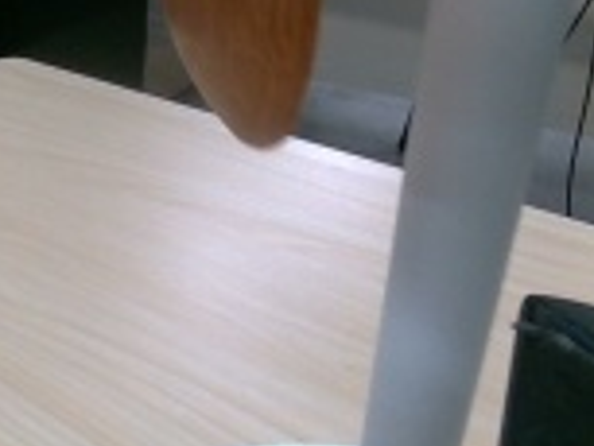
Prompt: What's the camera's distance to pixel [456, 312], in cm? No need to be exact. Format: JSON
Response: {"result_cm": 15}

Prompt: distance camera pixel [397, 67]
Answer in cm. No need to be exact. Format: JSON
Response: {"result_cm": 157}

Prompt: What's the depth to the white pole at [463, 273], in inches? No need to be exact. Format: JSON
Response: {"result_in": 6}

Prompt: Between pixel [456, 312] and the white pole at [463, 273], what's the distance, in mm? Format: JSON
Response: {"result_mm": 8}

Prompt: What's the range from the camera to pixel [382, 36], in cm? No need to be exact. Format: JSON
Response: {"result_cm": 156}

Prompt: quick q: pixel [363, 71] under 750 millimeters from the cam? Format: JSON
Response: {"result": false}

